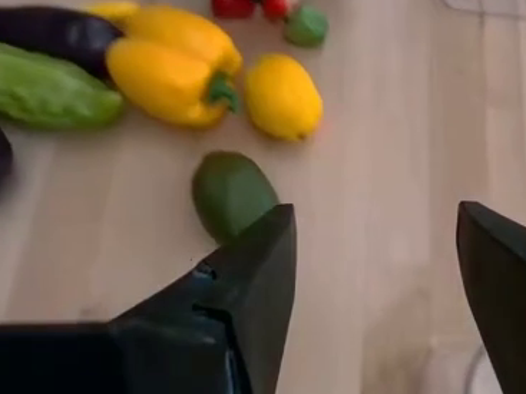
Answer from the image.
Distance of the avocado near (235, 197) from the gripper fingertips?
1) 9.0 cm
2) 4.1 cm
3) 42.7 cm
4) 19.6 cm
4) 19.6 cm
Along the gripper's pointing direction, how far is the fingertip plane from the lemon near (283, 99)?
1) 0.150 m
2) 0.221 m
2) 0.221 m
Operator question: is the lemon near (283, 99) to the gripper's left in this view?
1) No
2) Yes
2) Yes
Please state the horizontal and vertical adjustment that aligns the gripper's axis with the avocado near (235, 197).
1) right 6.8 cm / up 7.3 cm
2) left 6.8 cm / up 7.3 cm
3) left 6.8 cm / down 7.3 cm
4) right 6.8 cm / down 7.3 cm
3) left 6.8 cm / down 7.3 cm
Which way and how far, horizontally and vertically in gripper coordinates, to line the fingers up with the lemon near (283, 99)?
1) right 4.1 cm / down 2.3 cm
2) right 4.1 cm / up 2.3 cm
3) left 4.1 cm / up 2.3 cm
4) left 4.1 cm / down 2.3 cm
4) left 4.1 cm / down 2.3 cm
